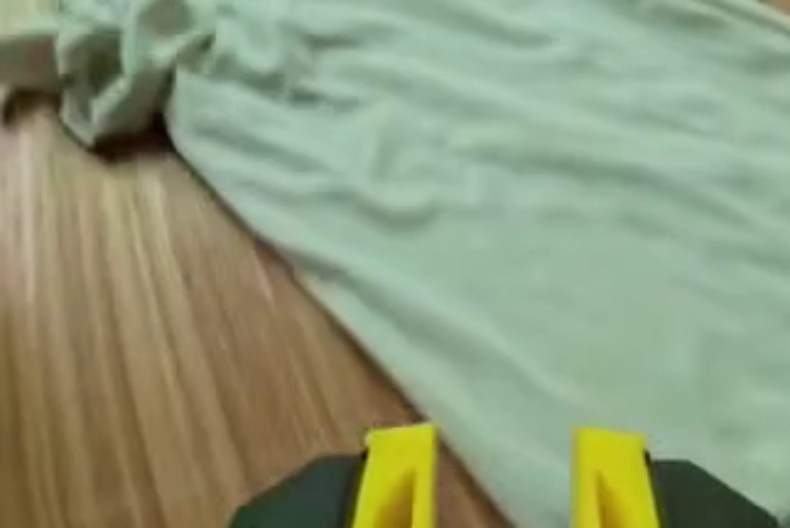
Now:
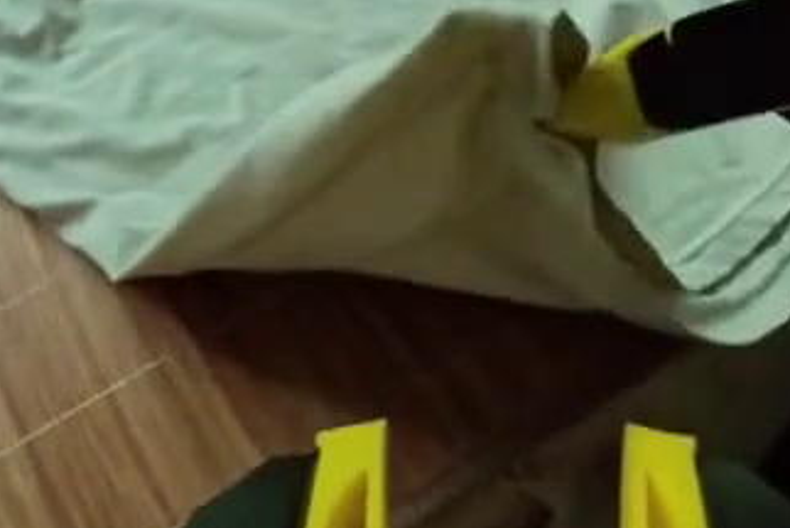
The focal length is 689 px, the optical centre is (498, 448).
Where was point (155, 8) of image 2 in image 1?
[390, 75]
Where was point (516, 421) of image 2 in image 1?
out of view
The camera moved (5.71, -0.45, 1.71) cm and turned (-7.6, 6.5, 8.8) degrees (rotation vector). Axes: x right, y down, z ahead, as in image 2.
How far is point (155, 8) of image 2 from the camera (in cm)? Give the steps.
Same point in image 1: (390, 75)
Lens distortion: too large to triangulate
Depth by eye ≈ 34.1 cm
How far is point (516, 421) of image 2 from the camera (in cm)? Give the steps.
Same point in image 1: out of view, so can't triangulate
Depth by eye ≈ 26.9 cm
